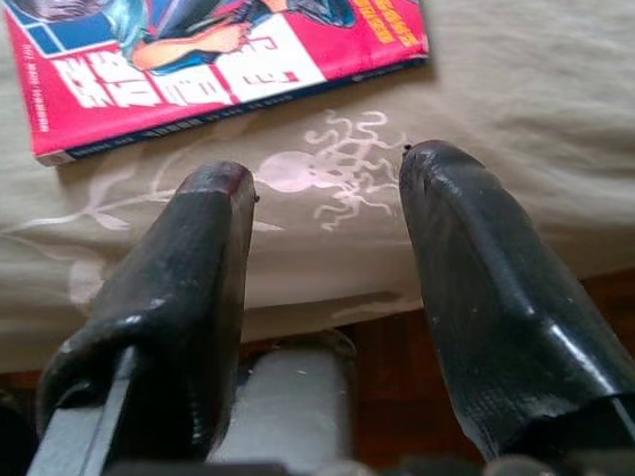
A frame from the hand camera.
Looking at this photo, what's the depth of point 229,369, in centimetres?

Around 7.2 cm

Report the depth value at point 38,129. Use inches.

Around 9.4 in

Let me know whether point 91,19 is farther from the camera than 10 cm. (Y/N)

Y

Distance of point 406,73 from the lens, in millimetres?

Around 225 mm

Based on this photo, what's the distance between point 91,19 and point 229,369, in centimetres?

Around 24.4 cm

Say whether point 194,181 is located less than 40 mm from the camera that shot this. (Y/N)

N

